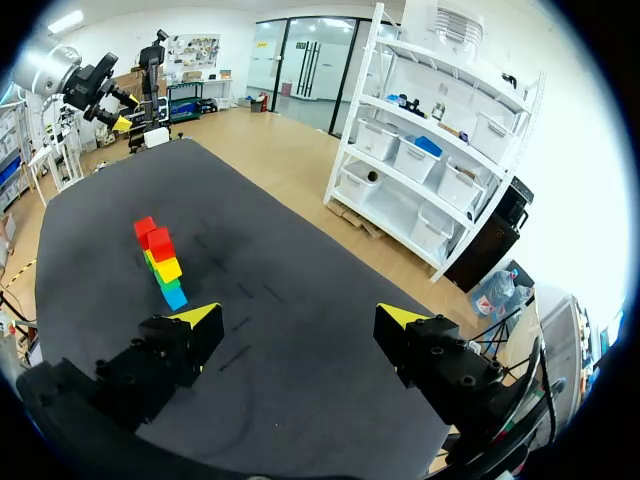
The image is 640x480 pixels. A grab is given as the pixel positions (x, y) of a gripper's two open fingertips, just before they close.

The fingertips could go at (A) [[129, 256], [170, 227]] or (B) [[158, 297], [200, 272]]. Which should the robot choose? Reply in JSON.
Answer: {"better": "A", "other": "misses"}

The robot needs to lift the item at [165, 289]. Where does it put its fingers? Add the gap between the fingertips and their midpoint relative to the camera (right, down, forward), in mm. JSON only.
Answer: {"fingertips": [[140, 259], [176, 238]], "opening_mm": 64, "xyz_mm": [-205, 22, 240]}

